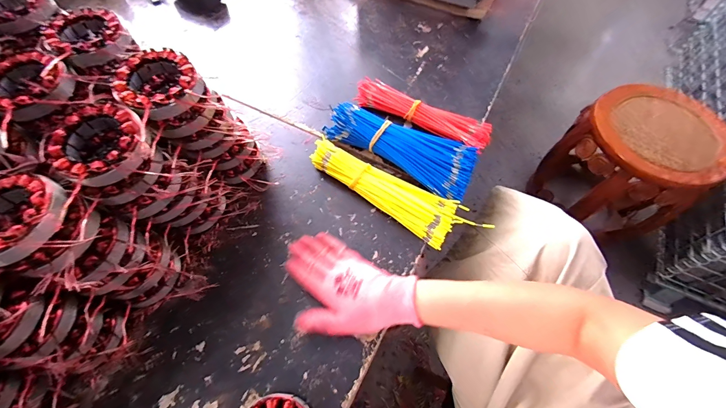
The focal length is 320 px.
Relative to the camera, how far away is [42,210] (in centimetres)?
28.0

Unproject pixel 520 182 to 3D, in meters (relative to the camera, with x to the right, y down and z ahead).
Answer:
(0.577, -0.080, 1.155)

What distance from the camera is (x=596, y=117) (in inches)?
30.82

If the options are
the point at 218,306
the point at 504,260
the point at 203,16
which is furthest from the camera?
the point at 203,16

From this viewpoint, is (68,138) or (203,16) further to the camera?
(203,16)

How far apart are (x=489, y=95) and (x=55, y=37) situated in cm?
63.9

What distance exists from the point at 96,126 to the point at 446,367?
53.8cm

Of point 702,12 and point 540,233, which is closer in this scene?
point 540,233

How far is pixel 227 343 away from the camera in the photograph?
1.306 ft

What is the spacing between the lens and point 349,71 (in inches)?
24.68

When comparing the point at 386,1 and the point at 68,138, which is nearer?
the point at 68,138

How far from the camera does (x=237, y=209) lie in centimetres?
48.2

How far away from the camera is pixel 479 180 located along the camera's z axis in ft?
3.856

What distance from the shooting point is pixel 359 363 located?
0.380 m

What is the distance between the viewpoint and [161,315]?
418mm

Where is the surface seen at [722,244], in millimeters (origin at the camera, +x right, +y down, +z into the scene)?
(794, 90, 697)

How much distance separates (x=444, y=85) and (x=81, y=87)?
1.802 ft

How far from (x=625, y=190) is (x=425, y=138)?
62.5cm

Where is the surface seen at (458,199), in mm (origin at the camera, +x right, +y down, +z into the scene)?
(143, -7, 473)

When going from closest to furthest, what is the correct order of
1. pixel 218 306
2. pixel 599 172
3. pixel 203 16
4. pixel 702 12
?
pixel 218 306, pixel 203 16, pixel 599 172, pixel 702 12

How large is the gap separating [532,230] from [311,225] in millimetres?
325

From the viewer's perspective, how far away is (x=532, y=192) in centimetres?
106.4

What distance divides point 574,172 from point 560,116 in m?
0.390
